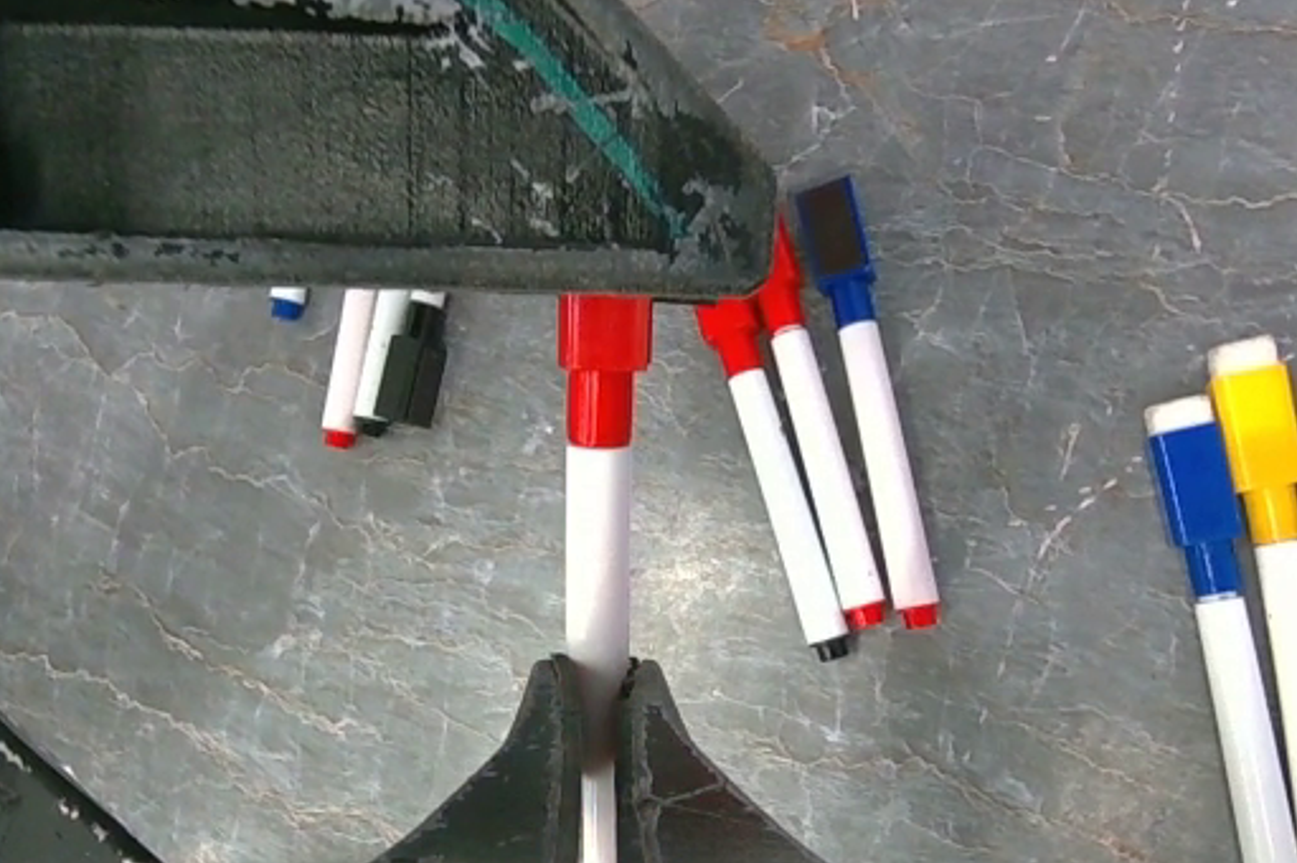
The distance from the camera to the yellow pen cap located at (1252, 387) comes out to 19.5 cm.
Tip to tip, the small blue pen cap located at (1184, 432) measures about 4.0 cm.
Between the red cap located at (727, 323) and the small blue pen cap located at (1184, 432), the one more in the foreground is the small blue pen cap.
